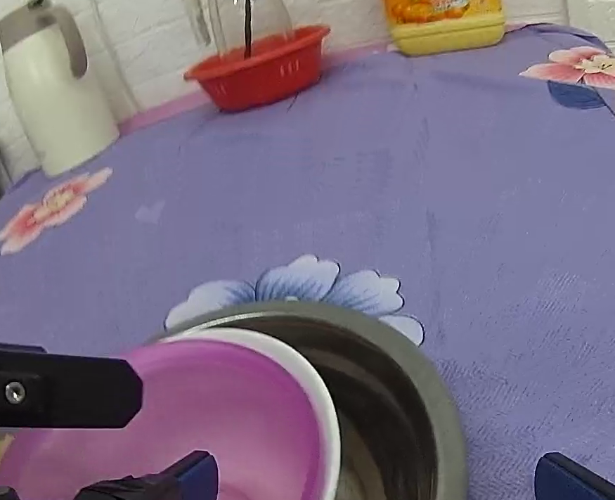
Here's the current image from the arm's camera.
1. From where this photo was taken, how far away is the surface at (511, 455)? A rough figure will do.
6 in.
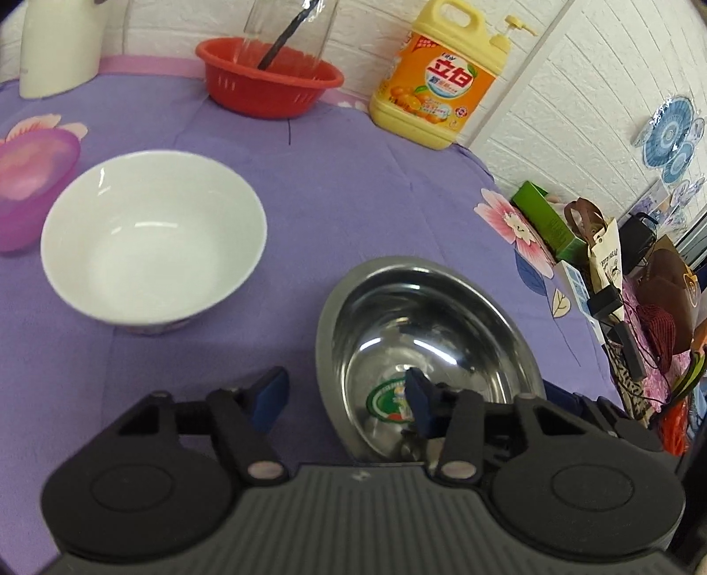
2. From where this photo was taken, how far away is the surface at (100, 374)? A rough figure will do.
5 in.
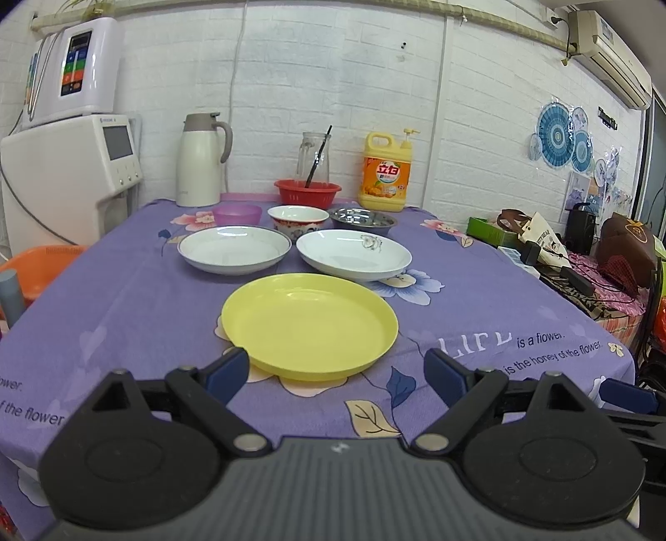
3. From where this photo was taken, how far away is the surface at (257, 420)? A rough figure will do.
8 in.
